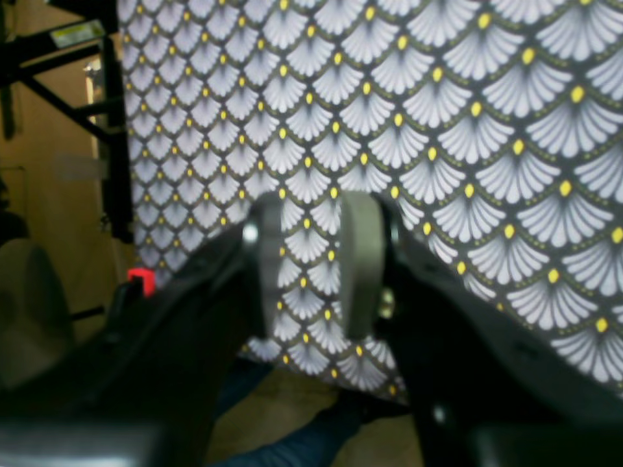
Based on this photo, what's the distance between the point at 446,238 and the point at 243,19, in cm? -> The direct distance between the point at 446,238 and the point at 243,19 works out to 20.0 cm.
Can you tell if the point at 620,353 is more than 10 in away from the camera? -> No
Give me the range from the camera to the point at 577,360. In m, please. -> The distance between the lens and the point at 577,360 is 0.157 m.
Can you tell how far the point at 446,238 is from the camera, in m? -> The distance between the lens and the point at 446,238 is 0.183 m.
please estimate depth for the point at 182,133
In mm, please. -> In this image, the depth of the point at 182,133 is roughly 289 mm.
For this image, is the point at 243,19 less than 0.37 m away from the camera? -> Yes
